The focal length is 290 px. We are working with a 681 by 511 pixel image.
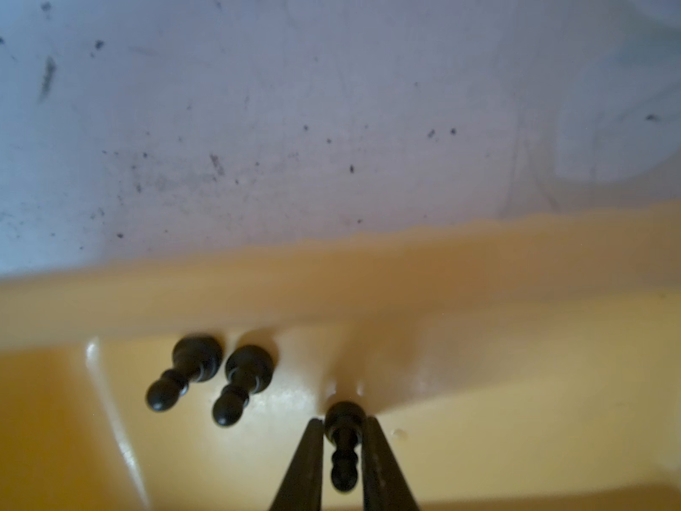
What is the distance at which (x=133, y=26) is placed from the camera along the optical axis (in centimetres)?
7.8

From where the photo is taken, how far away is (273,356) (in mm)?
95

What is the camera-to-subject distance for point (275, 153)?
84 mm

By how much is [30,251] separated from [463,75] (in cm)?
14.1

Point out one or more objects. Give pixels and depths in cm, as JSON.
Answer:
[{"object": "yellow tray", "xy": [516, 398], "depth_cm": 9.7}, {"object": "black pawn", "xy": [341, 442], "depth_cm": 8.7}]

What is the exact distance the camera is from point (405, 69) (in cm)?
7.8

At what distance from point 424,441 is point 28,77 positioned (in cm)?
16.2

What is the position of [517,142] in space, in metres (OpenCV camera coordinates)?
(0.050, -0.029, 0.081)

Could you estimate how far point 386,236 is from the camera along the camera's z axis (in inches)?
3.48

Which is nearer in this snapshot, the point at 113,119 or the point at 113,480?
the point at 113,119

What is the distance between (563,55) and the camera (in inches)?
2.99

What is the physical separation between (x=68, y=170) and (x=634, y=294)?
0.572 ft

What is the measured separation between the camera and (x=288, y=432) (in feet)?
0.339

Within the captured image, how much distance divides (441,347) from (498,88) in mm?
72

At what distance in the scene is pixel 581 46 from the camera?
0.247 feet

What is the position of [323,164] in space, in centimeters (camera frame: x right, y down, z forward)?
(-0.5, -2.4, 8.4)

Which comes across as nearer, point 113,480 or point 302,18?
point 302,18
